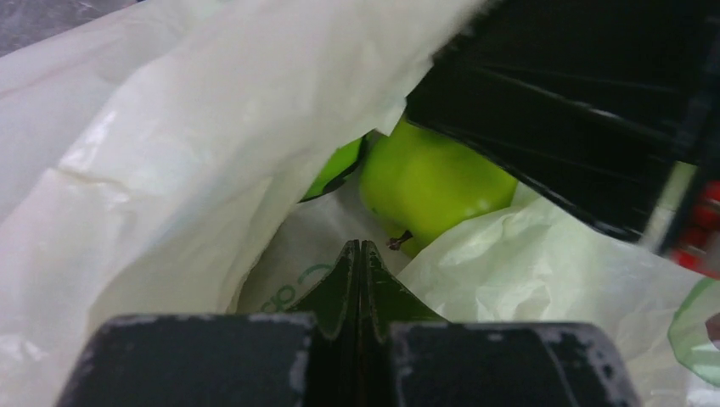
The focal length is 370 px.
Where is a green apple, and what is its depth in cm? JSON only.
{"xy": [432, 183], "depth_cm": 13.9}
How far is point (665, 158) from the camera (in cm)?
6.6
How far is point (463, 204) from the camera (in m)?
0.139
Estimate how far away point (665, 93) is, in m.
0.064
